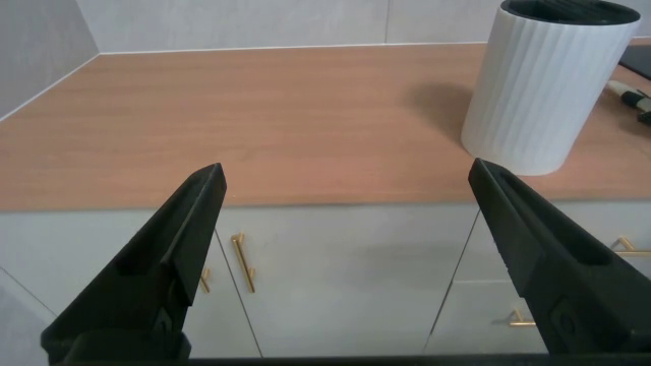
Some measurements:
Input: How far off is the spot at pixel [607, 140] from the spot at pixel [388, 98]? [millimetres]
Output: 366 millimetres.
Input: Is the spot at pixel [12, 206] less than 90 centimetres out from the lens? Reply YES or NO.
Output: YES.
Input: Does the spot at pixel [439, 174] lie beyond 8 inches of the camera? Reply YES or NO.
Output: YES.
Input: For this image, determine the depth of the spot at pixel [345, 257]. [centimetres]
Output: 53.6 centimetres.
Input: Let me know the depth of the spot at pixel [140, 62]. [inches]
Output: 32.7 inches.
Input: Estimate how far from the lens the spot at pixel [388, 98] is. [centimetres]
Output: 64.0 centimetres.
